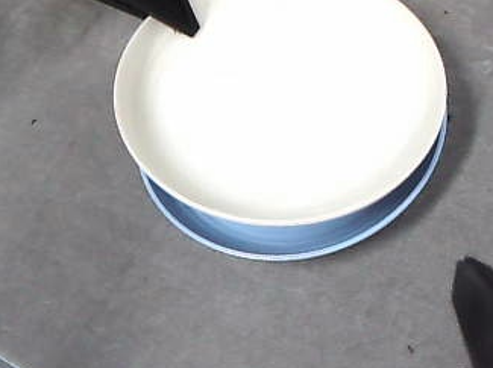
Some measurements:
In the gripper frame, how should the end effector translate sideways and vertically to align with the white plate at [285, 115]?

Right by 5.4 centimeters, then down by 8.7 centimeters

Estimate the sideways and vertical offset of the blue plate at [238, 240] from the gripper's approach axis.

Right by 2.2 centimeters, then down by 14.5 centimeters

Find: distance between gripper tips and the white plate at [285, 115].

32.5 centimeters

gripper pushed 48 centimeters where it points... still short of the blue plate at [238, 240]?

No

